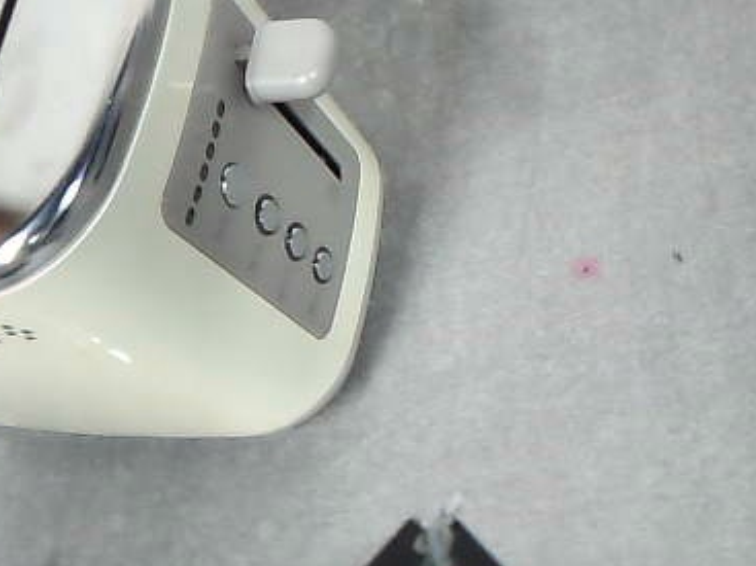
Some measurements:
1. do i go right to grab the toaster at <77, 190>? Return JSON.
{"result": false}
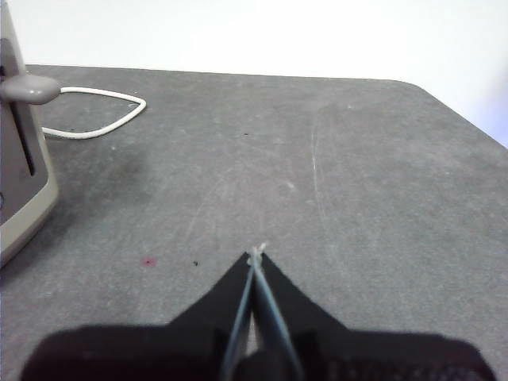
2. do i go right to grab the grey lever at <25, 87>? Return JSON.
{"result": false}
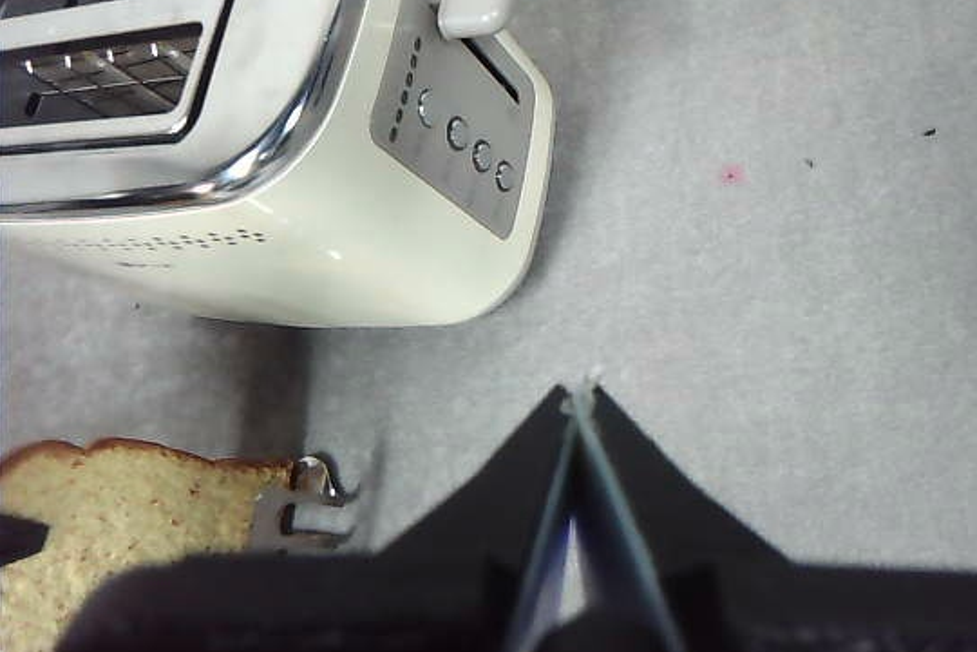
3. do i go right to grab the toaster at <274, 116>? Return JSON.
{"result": false}
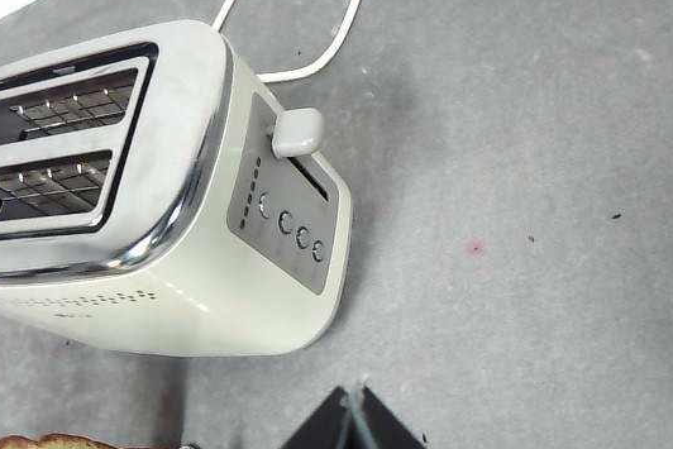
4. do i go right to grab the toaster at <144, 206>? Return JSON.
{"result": false}
